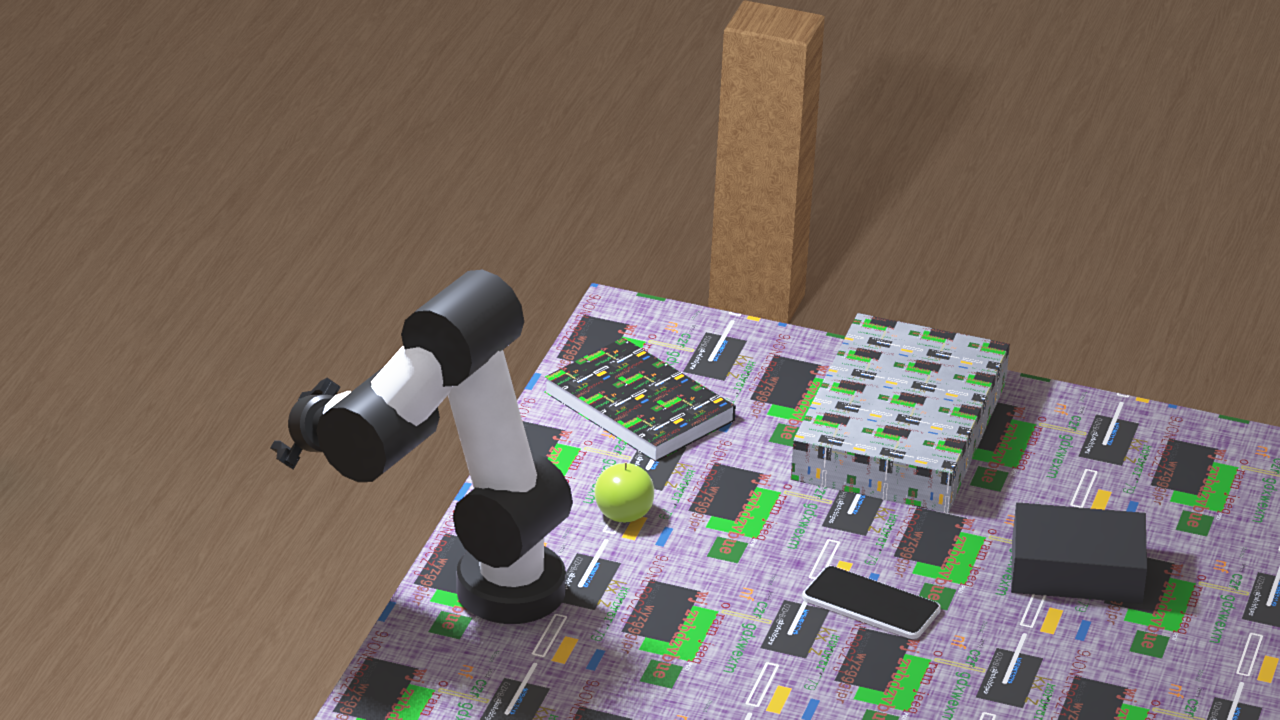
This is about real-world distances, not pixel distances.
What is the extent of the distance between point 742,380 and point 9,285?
167.7 centimetres

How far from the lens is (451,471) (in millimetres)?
5919

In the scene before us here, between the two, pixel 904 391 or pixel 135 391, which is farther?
pixel 135 391

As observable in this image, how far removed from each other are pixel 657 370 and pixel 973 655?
0.607 meters

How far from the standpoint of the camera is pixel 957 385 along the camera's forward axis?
489.1 cm

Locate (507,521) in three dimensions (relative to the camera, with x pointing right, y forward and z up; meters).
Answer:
(-0.141, 4.495, -0.172)

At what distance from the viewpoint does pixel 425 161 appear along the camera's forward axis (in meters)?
6.620

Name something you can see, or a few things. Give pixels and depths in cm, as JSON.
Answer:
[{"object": "phone", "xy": [871, 602], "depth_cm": 461.5}]

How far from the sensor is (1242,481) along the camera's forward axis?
4850mm

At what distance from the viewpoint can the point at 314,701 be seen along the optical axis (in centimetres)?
547.6

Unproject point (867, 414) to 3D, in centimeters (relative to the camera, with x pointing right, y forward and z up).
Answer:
(26.1, 483.4, -6.3)

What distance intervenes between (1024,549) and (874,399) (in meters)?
0.314

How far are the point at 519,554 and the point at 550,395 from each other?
464mm

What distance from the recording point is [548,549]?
4.628 m

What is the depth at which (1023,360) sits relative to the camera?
621.2 centimetres

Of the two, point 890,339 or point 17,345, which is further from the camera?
point 17,345

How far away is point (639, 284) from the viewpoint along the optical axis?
6345 mm
